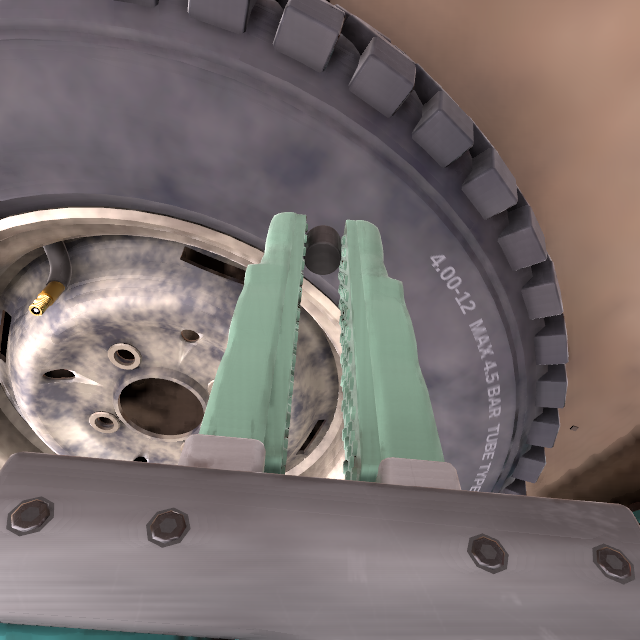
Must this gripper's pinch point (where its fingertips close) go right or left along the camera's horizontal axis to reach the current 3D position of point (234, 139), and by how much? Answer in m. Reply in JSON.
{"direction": "left", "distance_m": 0.038}

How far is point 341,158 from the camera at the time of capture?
0.218m

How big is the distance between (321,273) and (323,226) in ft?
0.053

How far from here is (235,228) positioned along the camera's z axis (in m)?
0.248

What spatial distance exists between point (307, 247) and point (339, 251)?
0.033ft

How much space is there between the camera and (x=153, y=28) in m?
0.195

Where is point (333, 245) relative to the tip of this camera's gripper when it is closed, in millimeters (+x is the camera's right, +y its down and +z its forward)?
(3, 4, -11)

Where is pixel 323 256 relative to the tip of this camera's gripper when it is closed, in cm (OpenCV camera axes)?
(0.0, 0.7, -0.9)

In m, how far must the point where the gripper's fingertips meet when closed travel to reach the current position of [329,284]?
0.098

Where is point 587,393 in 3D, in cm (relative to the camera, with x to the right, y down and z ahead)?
(24.8, 6.8, 45.9)

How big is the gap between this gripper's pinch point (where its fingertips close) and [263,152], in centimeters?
7.1

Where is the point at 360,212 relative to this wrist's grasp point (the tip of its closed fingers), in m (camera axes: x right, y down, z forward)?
(0.018, -0.023, 0.064)

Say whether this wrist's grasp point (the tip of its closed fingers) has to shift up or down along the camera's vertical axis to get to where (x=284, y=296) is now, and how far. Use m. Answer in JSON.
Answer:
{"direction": "down", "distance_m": 0.021}

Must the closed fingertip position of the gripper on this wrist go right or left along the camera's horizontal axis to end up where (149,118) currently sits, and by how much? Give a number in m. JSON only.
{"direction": "left", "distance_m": 0.073}

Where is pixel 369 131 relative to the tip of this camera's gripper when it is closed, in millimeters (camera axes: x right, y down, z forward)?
(20, -54, 48)

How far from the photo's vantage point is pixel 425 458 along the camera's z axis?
0.081 m

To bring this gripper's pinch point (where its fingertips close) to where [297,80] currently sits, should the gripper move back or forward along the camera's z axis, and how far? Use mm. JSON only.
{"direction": "forward", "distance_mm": 39}

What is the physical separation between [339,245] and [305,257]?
1.2cm

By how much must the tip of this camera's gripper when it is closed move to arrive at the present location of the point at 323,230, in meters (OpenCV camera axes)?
(0.000, -0.002, -0.005)

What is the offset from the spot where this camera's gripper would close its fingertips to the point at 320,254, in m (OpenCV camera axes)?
(-0.001, 0.006, -0.009)
